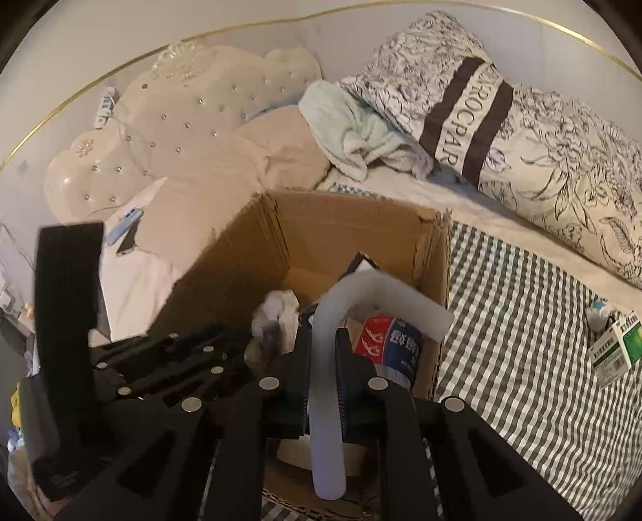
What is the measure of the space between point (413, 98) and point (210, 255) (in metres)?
0.476

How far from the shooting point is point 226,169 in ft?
1.579

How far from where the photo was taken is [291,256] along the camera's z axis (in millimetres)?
387

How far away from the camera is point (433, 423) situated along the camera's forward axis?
5.8 cm

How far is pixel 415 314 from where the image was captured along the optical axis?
0.140m

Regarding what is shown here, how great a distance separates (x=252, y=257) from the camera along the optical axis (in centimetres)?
31.0

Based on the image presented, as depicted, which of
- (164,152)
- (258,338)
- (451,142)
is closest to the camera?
(258,338)

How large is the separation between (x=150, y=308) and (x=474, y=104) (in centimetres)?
71.1

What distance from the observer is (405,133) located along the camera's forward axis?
460 millimetres

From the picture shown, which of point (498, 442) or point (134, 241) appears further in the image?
point (134, 241)

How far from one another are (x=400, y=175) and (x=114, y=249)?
84.6 centimetres

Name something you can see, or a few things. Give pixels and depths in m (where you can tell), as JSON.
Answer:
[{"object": "small bottle", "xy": [601, 314]}, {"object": "bent white foam tube", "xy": [327, 388]}, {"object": "pale towel", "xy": [354, 127], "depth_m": 0.541}, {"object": "tufted headboard", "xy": [166, 135], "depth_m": 0.833}, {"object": "checked sheet", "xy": [525, 322], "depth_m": 0.267}]

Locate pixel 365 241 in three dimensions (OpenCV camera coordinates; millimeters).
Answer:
(54, -23, 302)

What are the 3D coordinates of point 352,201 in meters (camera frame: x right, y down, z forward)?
(0.034, -0.065, 0.267)

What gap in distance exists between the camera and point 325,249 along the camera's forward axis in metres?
0.341

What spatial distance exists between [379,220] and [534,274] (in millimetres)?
307

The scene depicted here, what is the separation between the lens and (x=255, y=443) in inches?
1.87

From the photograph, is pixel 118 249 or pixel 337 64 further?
pixel 337 64
